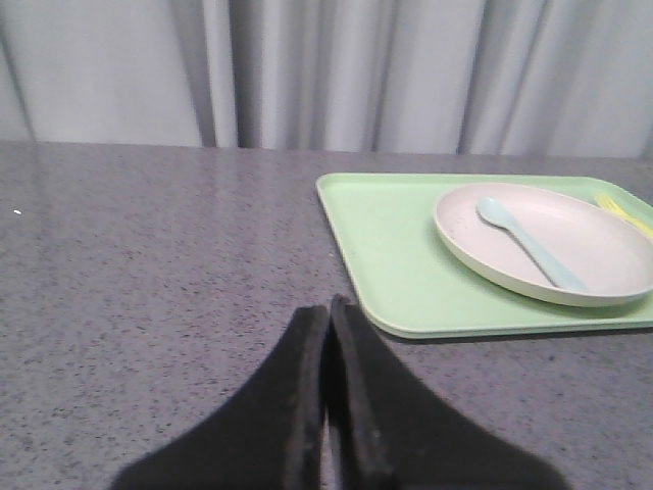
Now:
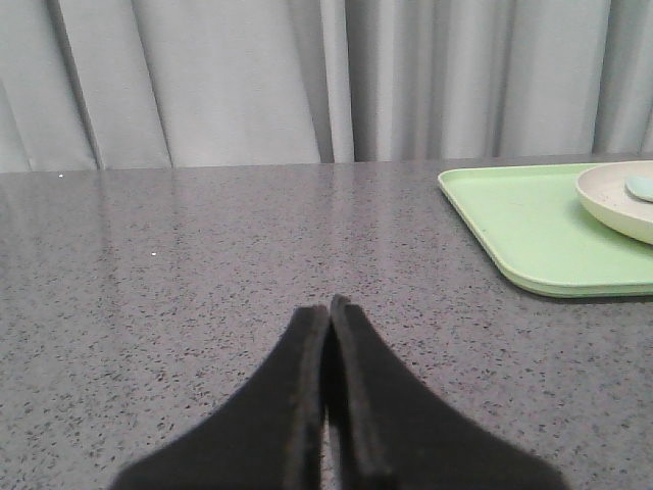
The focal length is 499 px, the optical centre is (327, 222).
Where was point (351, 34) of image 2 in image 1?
[237, 14]
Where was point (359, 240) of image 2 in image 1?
[236, 260]
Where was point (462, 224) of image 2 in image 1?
[334, 241]
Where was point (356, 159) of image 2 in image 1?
[240, 144]
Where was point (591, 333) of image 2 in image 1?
[429, 378]
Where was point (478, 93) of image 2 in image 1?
[361, 89]
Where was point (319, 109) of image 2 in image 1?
[202, 90]
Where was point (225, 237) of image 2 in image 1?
[94, 252]
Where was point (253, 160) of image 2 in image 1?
[127, 138]
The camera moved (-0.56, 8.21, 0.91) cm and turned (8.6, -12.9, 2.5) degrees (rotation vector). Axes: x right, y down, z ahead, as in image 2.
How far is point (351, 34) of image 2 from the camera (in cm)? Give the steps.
Match in image 1: (237, 14)
Lens distortion: small
Corrected for the turn = (237, 14) rotated by (-8.6, 12.9, -2.5) degrees = (345, 102)
Shift in y = 102 - 34 = 68 px
Pixels from centre = 102 - 222 = -120 px
Depth = (focal length · move down - pixels from centre · move ahead) / shift = (499 · 8.21 - (-120) · 0.91) / 68 = (4096.79 - (-109.2)) / 68 = 4205.99 / 68 = 61.9 cm
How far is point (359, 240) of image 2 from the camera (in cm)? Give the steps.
Match in image 1: (236, 260)
Lens distortion: small
Corrected for the turn = (236, 260) rotated by (-8.6, 12.9, -2.5) degrees = (352, 337)
Shift in y = 337 - 240 = 97 px
Pixels from centre = 337 - 222 = 115 px
Depth = (focal length · move down - pixels from centre · move ahead) / shift = (499 · 8.21 - 115 · 0.91) / 97 = (4096.79 - 104.65) / 97 = 3992.14 / 97 = 41.2 cm
